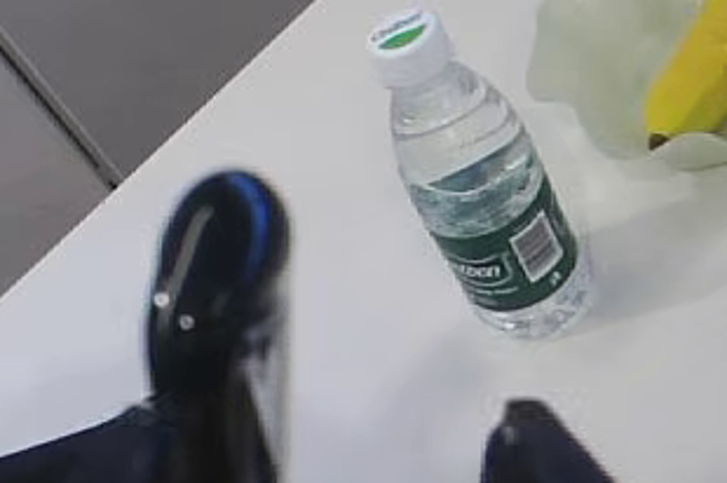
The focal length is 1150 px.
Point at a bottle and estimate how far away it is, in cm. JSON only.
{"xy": [477, 181], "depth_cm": 49.7}
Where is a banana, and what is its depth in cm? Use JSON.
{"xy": [711, 69], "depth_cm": 58.0}
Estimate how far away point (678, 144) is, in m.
0.54
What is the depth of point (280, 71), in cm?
84.1
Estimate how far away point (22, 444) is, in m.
0.69
